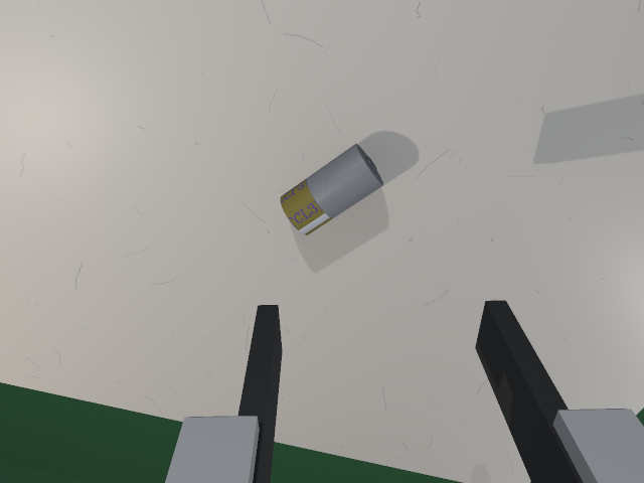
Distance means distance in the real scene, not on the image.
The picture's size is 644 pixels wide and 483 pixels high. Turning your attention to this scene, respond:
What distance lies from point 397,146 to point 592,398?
260 millimetres

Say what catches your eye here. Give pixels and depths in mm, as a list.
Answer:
- battery [331, 190]: 226 mm

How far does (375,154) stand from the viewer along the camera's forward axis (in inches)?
9.58

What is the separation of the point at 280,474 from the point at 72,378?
126.3 centimetres

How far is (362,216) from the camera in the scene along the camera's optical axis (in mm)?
262

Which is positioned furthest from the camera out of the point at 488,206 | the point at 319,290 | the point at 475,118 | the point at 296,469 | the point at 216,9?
the point at 296,469

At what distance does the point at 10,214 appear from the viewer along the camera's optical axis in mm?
259

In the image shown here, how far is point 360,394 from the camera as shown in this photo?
0.338m

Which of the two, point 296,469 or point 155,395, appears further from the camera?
point 296,469

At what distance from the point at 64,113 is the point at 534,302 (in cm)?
30.0

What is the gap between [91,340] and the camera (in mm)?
308

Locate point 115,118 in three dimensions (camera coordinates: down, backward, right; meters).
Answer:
(-0.064, -0.232, -0.107)

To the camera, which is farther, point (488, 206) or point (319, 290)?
point (319, 290)

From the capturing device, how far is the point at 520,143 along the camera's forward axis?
24.1 cm

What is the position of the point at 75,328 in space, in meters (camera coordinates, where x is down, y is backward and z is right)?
(0.059, -0.303, -0.167)

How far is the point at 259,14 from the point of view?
20.9 cm

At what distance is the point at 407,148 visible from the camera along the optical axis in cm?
24.2

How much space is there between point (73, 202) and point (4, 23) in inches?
3.65
